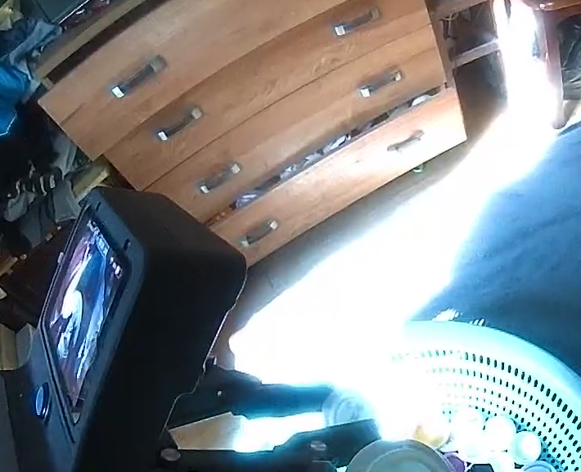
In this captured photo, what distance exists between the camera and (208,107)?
916 millimetres

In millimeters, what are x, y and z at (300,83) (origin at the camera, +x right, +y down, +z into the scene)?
(10, -299, 946)

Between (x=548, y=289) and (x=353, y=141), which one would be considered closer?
(x=548, y=289)

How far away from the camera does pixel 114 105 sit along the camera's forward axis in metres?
0.811

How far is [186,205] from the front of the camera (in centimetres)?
105.5

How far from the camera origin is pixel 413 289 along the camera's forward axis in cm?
51.2

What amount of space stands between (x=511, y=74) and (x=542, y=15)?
22.1 cm

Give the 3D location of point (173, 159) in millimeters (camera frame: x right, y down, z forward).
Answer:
(-233, -156, 962)

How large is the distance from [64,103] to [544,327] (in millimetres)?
792

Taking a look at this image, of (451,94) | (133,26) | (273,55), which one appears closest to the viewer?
(133,26)

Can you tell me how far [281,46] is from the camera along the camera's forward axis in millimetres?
877

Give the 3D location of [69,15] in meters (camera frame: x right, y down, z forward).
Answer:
(-0.415, -0.414, 0.787)

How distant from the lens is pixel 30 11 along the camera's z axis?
77.6 centimetres

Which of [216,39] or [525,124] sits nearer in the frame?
[216,39]

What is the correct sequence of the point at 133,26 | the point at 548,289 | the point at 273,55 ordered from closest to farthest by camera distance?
the point at 548,289 → the point at 133,26 → the point at 273,55

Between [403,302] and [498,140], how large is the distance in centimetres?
84.9

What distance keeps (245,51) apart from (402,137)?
461mm

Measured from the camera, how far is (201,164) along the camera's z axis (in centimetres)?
100.0

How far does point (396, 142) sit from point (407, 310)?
71.5 cm

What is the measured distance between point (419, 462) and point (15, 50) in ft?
3.383

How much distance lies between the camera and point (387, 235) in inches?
22.57

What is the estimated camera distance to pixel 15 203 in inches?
40.19

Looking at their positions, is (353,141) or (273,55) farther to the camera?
(353,141)
